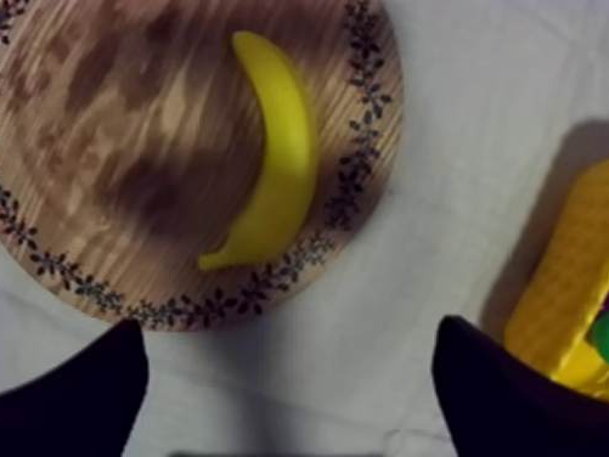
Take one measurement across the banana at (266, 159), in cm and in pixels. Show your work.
Physical size: about 12.6 cm
Opposite edges: (251, 264), (283, 52)
Size in pixels = sqrt((283 - 251)^2 + (264 - 52)^2) = 214 px
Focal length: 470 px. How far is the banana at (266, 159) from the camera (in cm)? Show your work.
Distance from the camera = focal length * physical size / size in pixels = 470 * 12.6 / 214 = 27.7 cm
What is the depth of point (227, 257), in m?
0.282
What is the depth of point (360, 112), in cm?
28.3
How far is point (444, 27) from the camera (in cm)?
28.6
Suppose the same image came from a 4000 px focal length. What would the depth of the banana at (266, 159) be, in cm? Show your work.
Distance from the camera = focal length * physical size / size in pixels = 4000 * 12.6 / 214 = 235.5 cm
